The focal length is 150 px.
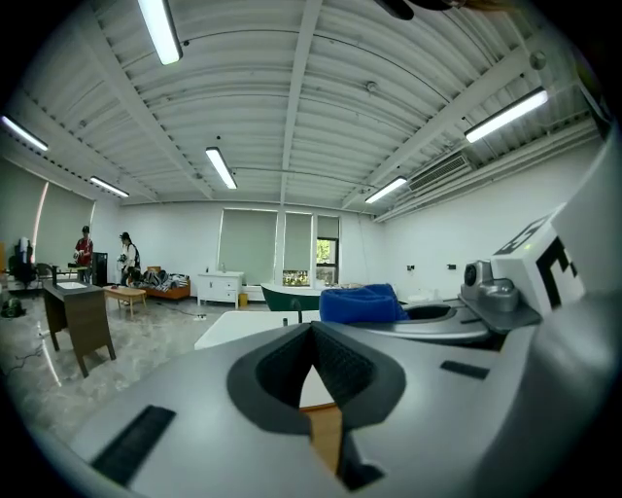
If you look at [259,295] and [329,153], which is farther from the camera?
[259,295]

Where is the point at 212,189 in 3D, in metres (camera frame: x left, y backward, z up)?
(2.488, -3.227, 1.578)

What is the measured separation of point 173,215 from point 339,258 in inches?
193.84

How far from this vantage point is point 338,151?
211.3cm

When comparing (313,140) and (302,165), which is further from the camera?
(302,165)

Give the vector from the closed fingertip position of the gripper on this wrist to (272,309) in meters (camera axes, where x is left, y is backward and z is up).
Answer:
(0.659, -2.364, -1.001)

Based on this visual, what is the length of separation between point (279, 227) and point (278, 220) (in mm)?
197

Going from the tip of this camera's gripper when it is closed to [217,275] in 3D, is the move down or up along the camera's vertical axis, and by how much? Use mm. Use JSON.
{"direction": "down", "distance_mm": 516}

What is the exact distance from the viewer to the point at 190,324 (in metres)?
1.894

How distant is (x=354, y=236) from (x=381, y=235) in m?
1.007

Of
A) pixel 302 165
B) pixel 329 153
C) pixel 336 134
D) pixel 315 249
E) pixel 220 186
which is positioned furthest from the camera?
pixel 315 249

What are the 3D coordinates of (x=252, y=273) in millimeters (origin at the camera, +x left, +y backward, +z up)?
(1530, -3778, -625)

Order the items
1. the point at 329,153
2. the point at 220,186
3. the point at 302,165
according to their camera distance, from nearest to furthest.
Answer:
the point at 329,153, the point at 302,165, the point at 220,186

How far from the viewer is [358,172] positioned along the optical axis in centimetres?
267.8

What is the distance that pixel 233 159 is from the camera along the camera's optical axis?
7.291ft

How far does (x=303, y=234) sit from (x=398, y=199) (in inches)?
109.88

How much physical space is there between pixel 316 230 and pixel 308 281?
150.6 cm

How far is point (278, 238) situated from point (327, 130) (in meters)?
2.877

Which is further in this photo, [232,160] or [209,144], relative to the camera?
[232,160]

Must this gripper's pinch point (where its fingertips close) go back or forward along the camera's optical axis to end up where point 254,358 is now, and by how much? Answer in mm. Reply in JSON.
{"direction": "back", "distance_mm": 48}

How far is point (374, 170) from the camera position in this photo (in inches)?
99.42

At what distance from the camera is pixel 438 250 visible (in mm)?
2652

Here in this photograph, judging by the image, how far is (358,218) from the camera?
14.604ft

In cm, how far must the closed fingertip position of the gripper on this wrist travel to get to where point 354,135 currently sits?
244.7

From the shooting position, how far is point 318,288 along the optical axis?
4.197m

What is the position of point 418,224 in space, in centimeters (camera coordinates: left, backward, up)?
(-277.1, -321.9, 67.1)

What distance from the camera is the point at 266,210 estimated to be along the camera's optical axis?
397.3cm
